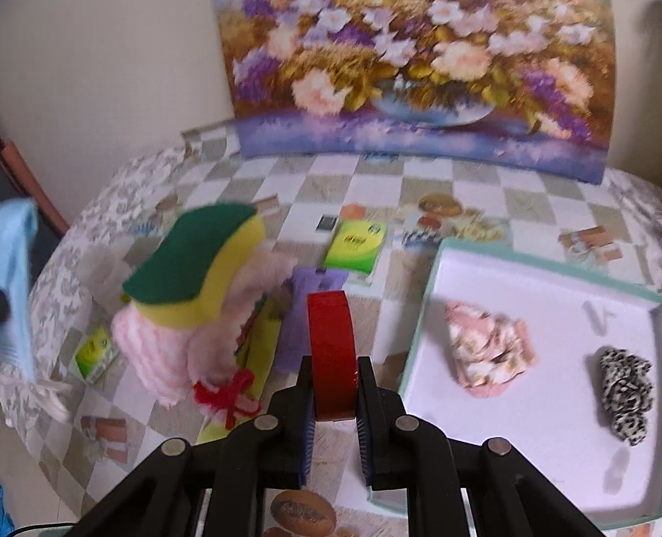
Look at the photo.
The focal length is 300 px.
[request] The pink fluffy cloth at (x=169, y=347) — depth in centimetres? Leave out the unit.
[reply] 18.0
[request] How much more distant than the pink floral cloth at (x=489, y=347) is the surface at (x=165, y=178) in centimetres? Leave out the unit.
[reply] 33.1
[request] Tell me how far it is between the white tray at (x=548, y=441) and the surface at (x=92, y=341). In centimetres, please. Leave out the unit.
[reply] 49.1
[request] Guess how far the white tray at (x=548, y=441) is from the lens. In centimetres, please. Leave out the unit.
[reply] 16.5
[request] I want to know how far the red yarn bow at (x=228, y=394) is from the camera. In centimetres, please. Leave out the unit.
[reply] 20.2
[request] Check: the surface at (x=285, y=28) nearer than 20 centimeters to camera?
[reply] No
